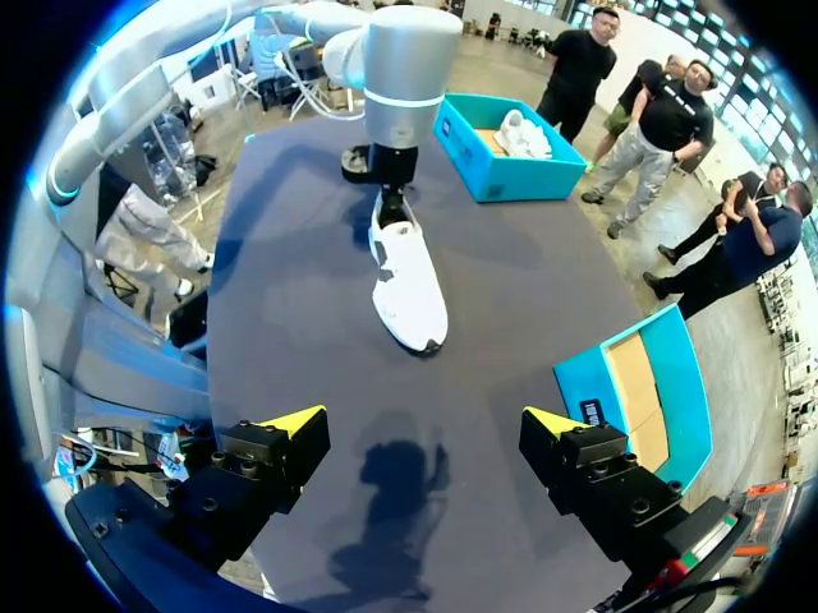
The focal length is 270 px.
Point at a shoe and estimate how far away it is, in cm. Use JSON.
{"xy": [409, 275], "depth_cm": 40.6}
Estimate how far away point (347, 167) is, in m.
0.348
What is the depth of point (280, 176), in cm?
58.8
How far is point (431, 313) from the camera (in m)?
0.405
